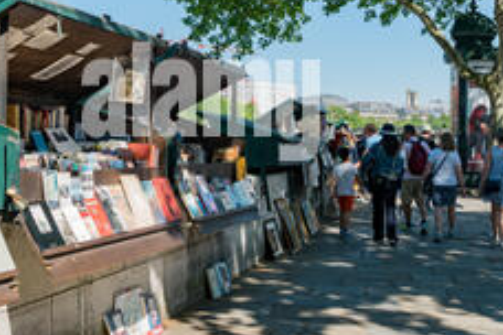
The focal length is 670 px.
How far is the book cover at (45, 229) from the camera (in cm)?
448.4
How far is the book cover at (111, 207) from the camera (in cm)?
542.4
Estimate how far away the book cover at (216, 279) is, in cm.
710.5
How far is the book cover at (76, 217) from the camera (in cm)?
487.5
